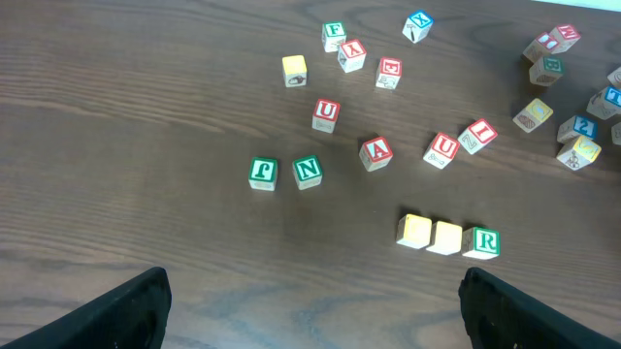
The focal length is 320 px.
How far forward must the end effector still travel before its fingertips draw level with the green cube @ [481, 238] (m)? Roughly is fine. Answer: 0.22 m
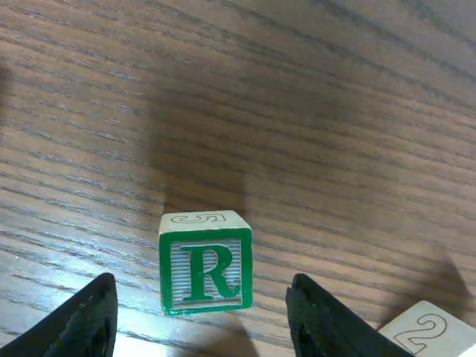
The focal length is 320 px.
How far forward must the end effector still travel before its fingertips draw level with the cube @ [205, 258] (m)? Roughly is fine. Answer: 0.01 m
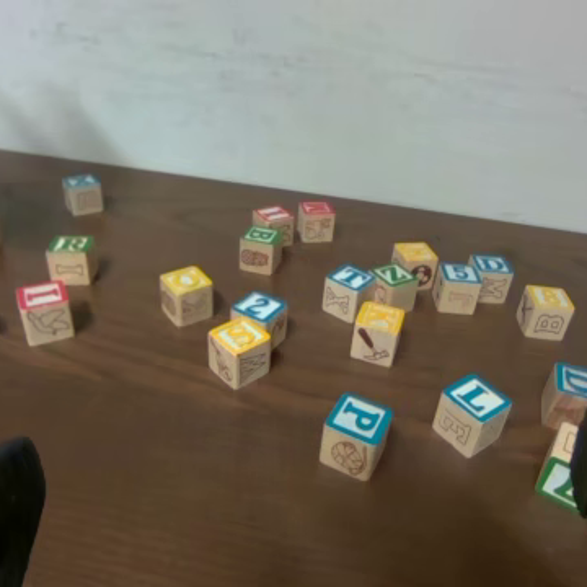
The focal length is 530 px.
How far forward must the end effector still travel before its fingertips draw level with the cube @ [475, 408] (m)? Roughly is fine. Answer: 0.18 m
